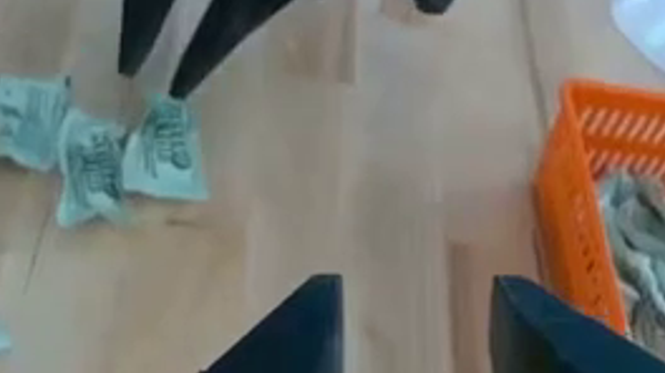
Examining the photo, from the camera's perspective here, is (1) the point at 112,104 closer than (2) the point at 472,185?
Yes

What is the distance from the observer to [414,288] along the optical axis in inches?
13.47

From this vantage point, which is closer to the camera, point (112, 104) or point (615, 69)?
point (112, 104)

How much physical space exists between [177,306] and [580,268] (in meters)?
0.160

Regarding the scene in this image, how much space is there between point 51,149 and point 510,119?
0.217 meters

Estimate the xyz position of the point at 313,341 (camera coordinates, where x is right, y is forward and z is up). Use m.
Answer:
(-0.002, 0.084, -0.016)

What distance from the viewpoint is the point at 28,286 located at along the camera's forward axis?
0.302 m

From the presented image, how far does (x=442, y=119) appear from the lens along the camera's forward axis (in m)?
0.398

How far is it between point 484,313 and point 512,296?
0.827 feet

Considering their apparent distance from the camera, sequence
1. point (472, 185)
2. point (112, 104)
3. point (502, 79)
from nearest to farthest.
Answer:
point (112, 104) → point (472, 185) → point (502, 79)

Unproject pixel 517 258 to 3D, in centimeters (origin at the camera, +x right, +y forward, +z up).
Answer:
(8.2, 36.4, -3.2)

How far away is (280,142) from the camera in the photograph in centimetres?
36.6

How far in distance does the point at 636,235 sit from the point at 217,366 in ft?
1.022

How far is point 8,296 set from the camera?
298 mm

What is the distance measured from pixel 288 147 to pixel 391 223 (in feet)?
0.186

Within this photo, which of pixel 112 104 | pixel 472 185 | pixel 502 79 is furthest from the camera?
pixel 502 79

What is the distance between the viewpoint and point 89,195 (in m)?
0.319

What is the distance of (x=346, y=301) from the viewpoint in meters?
0.331

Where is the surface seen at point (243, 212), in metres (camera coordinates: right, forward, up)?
(-0.037, 0.342, -0.011)

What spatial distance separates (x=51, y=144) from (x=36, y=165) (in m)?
0.013

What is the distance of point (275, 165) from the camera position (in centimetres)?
35.9

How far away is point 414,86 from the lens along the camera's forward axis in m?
0.406
